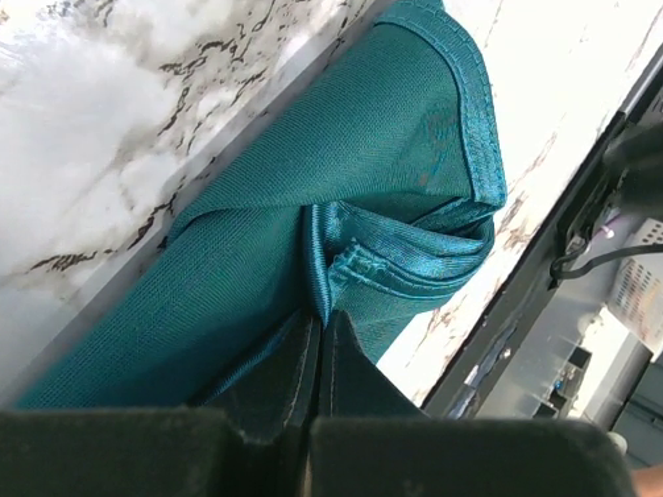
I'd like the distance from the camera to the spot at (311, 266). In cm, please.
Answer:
12.7
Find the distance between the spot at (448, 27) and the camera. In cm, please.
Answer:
11.9
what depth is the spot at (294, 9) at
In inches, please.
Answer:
4.2
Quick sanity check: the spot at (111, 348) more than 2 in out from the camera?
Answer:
Yes.
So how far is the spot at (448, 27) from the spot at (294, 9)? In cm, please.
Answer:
3.8
